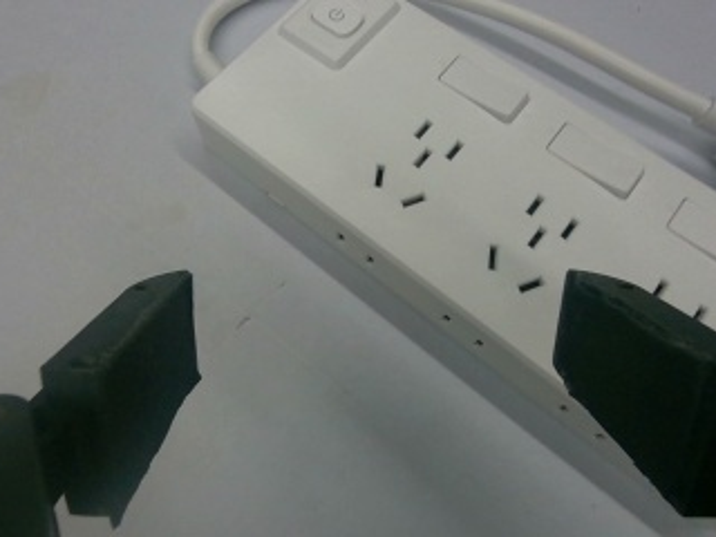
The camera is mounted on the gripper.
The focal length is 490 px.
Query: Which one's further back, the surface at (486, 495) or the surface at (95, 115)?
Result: The surface at (95, 115)
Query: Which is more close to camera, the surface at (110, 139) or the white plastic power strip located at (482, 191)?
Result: The white plastic power strip located at (482, 191)
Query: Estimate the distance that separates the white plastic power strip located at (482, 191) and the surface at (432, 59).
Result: Roughly 5.3 centimetres
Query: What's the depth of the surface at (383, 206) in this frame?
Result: Roughly 15.5 centimetres
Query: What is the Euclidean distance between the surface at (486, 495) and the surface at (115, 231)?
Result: Roughly 15.7 centimetres
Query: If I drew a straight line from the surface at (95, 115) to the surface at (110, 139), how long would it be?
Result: Roughly 1.4 centimetres
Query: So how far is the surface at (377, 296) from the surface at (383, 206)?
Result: Roughly 3.3 centimetres
